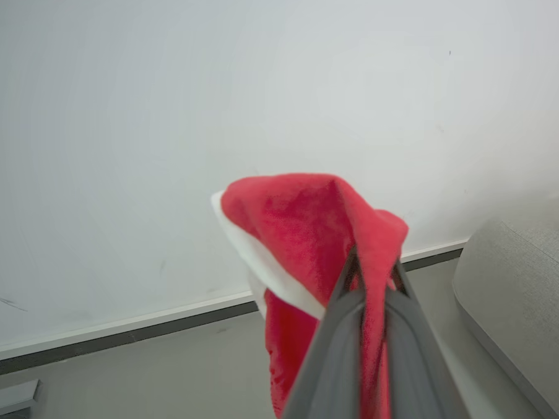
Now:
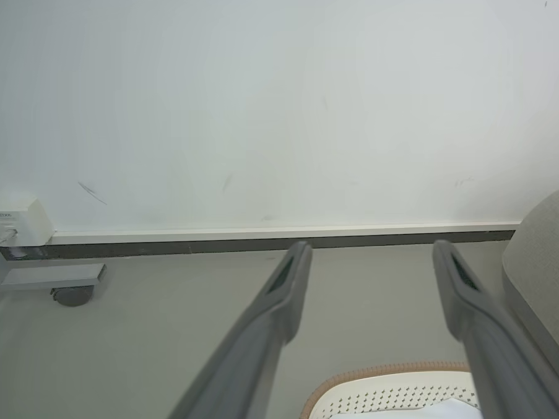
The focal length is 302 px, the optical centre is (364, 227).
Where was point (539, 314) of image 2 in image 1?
[493, 337]
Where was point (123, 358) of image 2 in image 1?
out of view
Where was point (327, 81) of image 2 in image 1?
[253, 150]
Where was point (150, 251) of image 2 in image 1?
[88, 349]
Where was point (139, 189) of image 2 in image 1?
[64, 289]
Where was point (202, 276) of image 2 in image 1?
[152, 366]
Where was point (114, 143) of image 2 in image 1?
[28, 248]
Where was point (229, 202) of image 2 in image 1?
[169, 282]
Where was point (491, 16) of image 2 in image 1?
[402, 70]
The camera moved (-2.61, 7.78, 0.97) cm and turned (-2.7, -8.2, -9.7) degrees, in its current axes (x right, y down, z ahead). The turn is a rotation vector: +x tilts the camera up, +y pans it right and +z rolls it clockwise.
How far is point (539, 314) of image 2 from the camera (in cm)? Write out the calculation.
In image 1: (493, 337)
Lens distortion: small
Without the rotation = (493, 337) rotated by (2.7, 8.2, 9.7) degrees = (524, 353)
Shift in y = 353 - 314 = 39 px
Pixels from centre = 353 - 227 = 126 px
Depth = (focal length * move down - pixels from centre * move ahead) / shift = (302 * 7.78 - 126 * 0.97) / 39 = (2349.56 - 122.22) / 39 = 2227.34 / 39 = 57.1 cm
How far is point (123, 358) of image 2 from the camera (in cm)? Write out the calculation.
In image 1: out of view, so can't triangulate
Depth by eye ~ 50.8 cm
